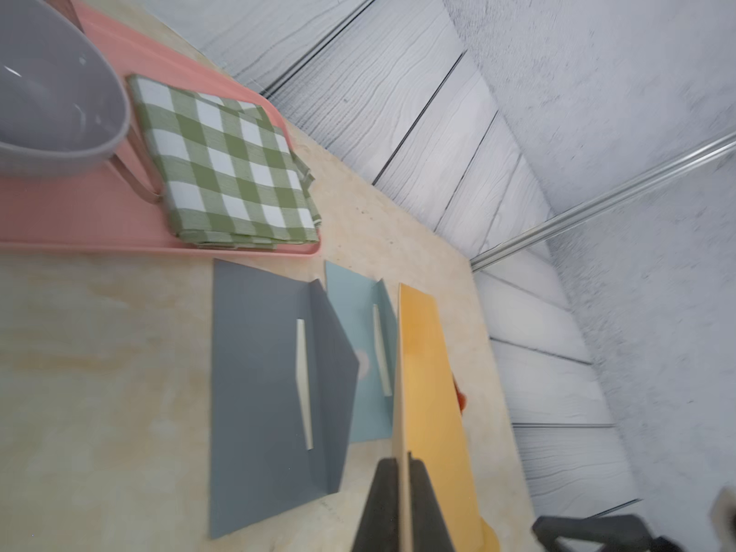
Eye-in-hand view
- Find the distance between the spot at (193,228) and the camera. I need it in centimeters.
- 28.9 centimeters.
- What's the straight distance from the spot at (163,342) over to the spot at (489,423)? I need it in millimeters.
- Just about 616 millimeters.
